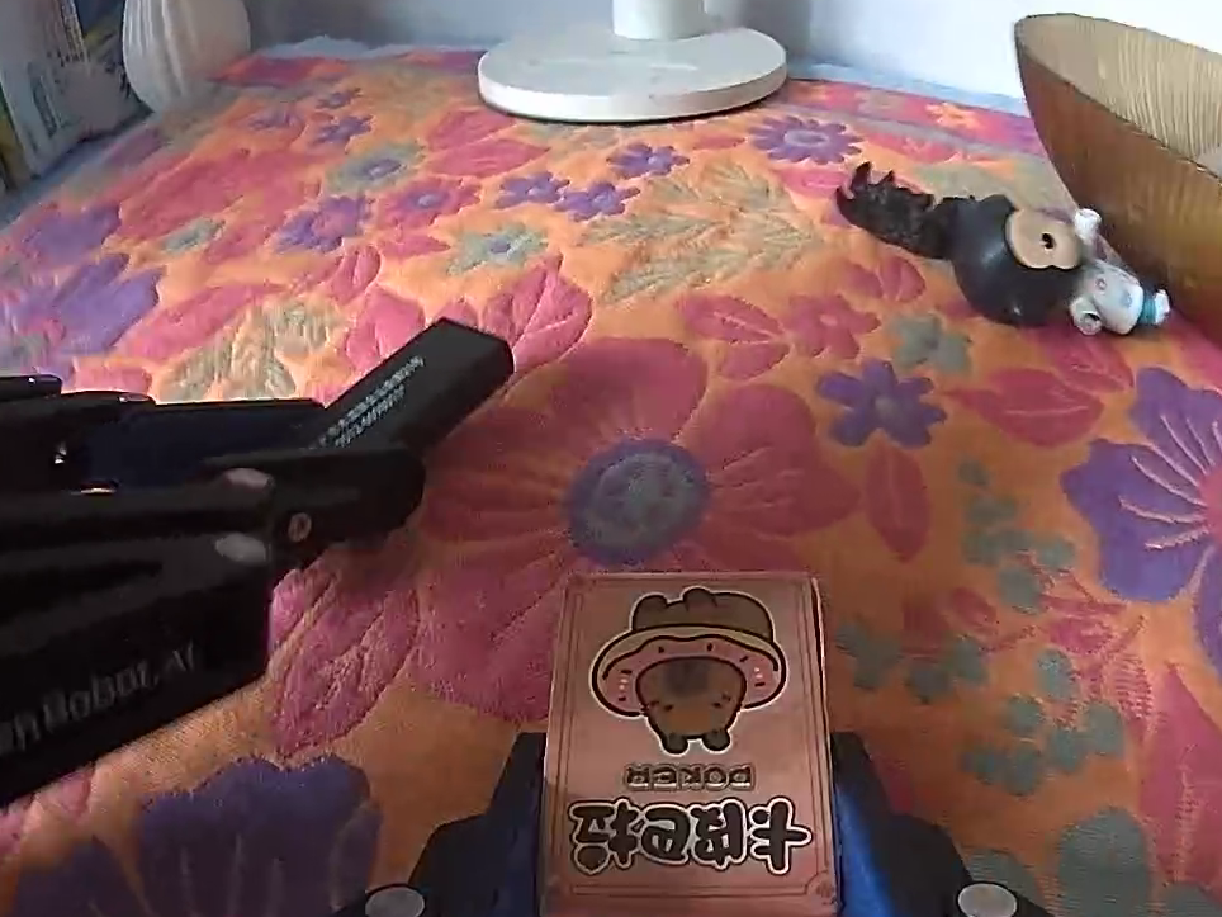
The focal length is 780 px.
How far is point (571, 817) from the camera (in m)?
0.099
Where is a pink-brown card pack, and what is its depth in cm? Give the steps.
Pixel: (686, 764)
Opposite edges: (545, 760), (828, 760)
Size in the image = 828 - 545 = 283 px
Actual size ≈ 3.9 cm
Depth = focal length × actual size / size in the image = 780 × 3.9 / 283 = 10.7 cm
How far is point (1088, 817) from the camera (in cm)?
12.2
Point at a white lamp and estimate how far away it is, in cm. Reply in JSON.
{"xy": [666, 60], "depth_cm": 32.7}
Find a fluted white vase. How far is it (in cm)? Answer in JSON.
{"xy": [186, 14], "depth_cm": 34.0}
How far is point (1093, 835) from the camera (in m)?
0.120
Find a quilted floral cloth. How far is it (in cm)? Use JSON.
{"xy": [1193, 650], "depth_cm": 14.3}
